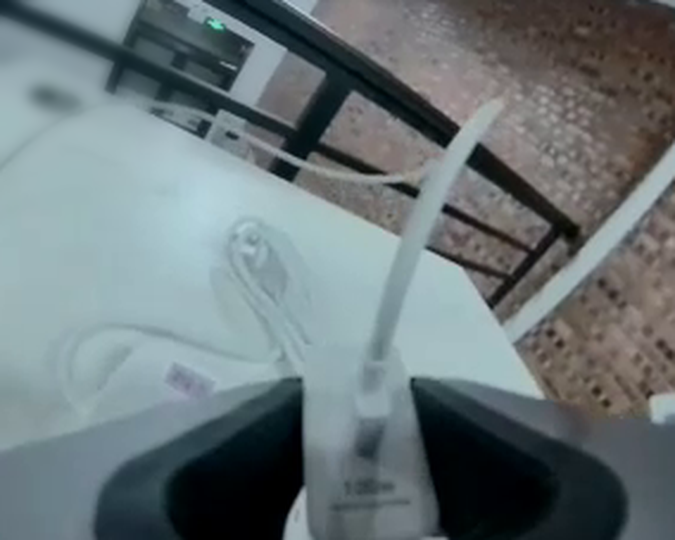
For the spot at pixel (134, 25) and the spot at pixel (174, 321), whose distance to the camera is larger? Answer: spot at pixel (134, 25)
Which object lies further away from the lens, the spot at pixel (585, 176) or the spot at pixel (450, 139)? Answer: spot at pixel (585, 176)
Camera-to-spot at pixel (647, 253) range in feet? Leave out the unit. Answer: 4.5
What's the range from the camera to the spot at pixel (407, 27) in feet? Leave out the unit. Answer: 9.4
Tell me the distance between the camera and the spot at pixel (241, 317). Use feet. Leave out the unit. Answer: 0.9
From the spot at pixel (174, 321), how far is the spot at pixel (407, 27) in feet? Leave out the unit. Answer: 11.9
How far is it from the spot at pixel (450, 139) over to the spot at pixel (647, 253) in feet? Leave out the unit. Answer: 4.1
